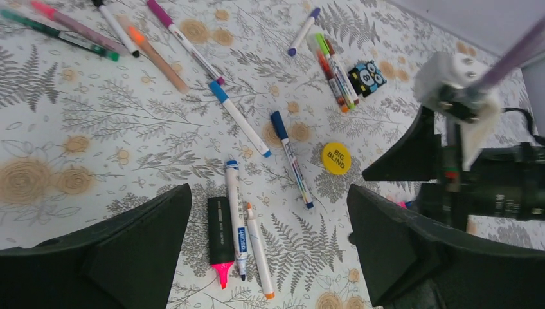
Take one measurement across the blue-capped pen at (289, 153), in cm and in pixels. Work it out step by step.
True size ≈ 13.9 cm
Edges: (273, 112), (311, 207)
Apparent size = √((311 − 273)² + (207 − 112)²) = 102 px
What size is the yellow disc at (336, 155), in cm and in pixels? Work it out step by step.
True size ≈ 5.0 cm
Edges: (336, 142), (336, 174)
Apparent size = 174 − 142 = 32 px
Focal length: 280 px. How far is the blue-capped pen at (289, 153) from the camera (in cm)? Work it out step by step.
Depth = focal length × true size / apparent size = 280 × 13.9 / 102 = 38.2 cm
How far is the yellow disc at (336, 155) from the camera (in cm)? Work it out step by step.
Depth = focal length × true size / apparent size = 280 × 5.0 / 32 = 43.8 cm
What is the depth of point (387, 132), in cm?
47.9
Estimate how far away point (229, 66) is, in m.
0.39
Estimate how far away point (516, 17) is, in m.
0.64
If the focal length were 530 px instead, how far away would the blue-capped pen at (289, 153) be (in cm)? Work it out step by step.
Depth = focal length × true size / apparent size = 530 × 13.9 / 102 = 72.2 cm
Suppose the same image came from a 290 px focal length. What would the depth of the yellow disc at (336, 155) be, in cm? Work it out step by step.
Depth = focal length × true size / apparent size = 290 × 5.0 / 32 = 45.3 cm
